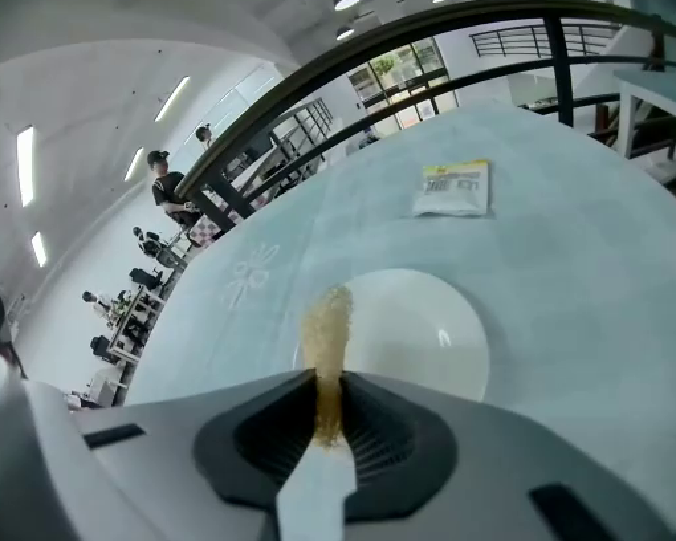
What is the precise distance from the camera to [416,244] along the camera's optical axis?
0.655 feet

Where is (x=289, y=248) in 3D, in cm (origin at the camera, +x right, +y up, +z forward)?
(-8.3, 3.8, 33.7)

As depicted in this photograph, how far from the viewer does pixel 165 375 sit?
0.318 metres

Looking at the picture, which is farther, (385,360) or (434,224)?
(434,224)

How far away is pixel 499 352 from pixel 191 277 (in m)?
0.788

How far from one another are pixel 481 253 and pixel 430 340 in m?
0.090

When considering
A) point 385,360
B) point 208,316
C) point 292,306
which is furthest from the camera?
point 208,316

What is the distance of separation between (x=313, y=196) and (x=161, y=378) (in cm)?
53.7

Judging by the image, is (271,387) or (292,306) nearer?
(271,387)

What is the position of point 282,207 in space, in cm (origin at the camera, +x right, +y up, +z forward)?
(-14.0, 16.1, 48.7)

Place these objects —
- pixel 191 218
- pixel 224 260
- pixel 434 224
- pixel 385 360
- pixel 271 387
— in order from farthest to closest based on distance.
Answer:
pixel 191 218
pixel 224 260
pixel 434 224
pixel 385 360
pixel 271 387

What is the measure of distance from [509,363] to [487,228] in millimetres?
124

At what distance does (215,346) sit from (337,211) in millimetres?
302

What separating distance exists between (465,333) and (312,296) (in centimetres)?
16.7

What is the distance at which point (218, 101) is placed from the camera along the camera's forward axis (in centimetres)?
329.8

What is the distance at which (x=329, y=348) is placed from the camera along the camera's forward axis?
9.7cm

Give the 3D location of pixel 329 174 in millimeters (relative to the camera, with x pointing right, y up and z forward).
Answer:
(-21, 236, 461)

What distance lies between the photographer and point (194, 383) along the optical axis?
255 millimetres

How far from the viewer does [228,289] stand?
1.226 feet

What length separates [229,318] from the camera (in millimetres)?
306

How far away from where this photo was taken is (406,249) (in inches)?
7.99

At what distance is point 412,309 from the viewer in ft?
0.517

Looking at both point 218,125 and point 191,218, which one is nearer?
point 191,218
